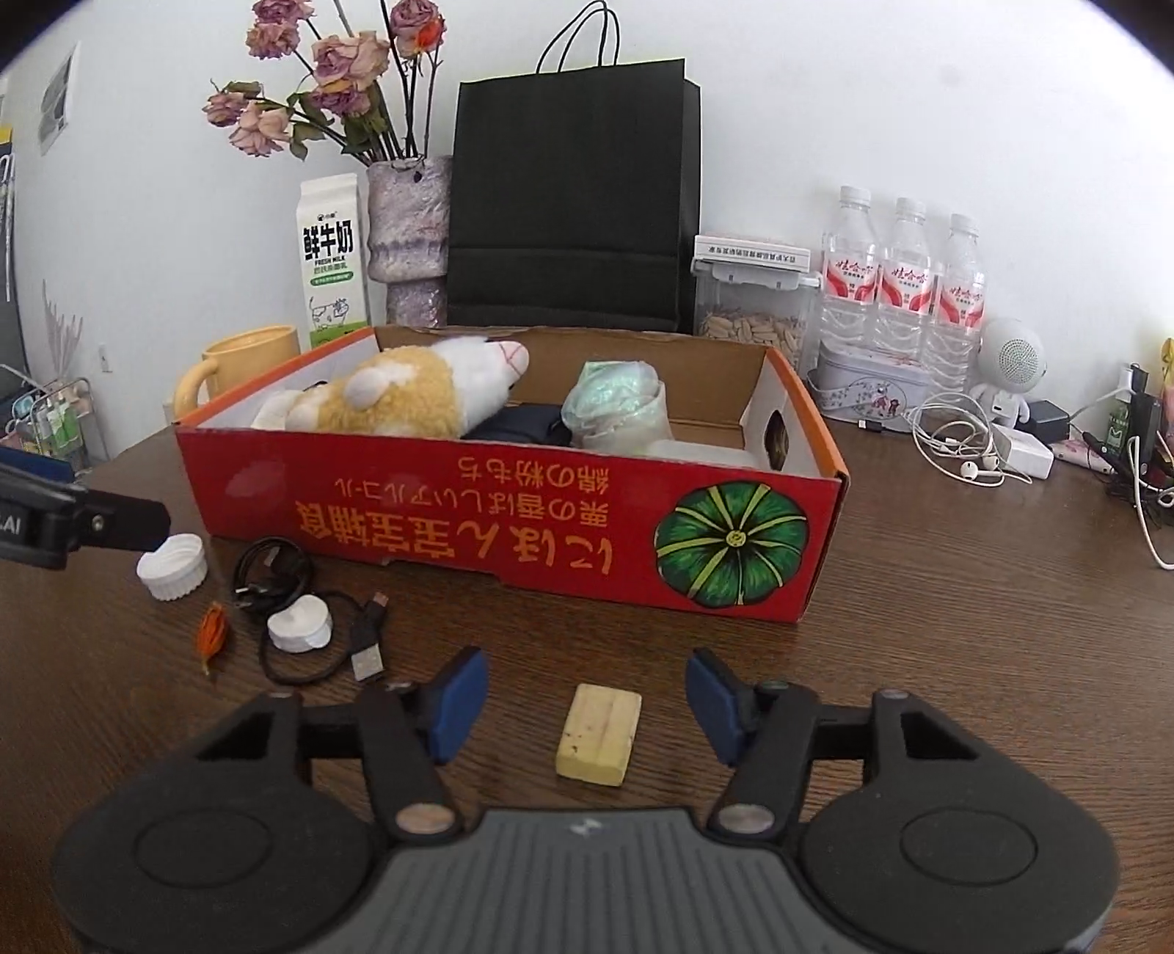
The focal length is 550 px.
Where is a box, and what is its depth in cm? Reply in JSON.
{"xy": [679, 534], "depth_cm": 20.8}
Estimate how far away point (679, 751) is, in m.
0.171
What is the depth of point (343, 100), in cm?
39.0
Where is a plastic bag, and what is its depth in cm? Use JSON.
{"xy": [617, 409], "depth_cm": 28.9}
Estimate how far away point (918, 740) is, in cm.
7.5
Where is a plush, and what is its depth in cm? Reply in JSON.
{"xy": [442, 389], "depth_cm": 23.9}
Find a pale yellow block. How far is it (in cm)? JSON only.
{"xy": [601, 720], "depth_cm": 16.7}
